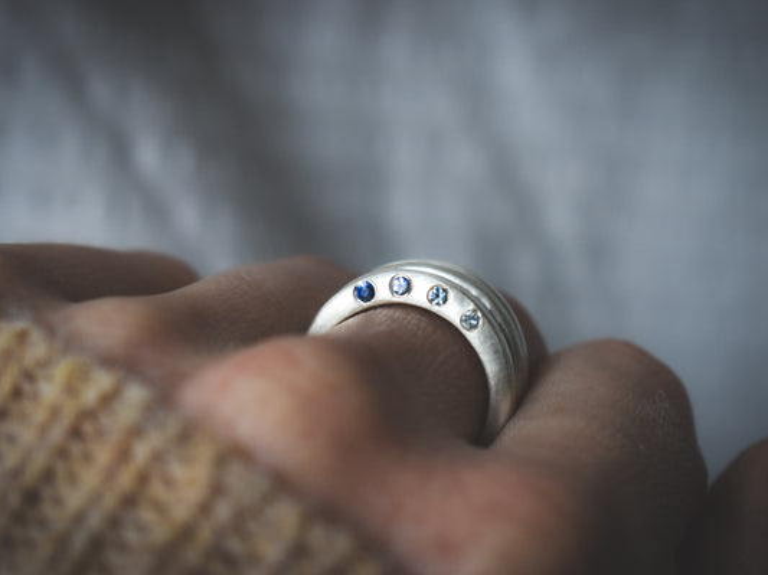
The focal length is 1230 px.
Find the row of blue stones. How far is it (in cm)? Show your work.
Pixel: (404, 291)
Opposite edges: (359, 283), (480, 314)
Size in the image = √((480 - 359)² + (314 - 283)²) = 125 px
Physical size ≈ 1.1 cm
Distance from the camera = focal length · physical size / size in the image = 1230 · 1.1 / 125 = 10.8 cm
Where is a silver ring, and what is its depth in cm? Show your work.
Pixel: (456, 310)
Opposite edges: (363, 275), (525, 368)
Size in the image = √((525 - 363)² + (368 - 275)²) = 187 px
Physical size ≈ 1.7 cm
Distance from the camera = focal length · physical size / size in the image = 1230 · 1.7 / 187 = 11.2 cm
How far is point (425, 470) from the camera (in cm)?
8.8
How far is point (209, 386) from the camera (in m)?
0.09
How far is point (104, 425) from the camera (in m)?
0.09
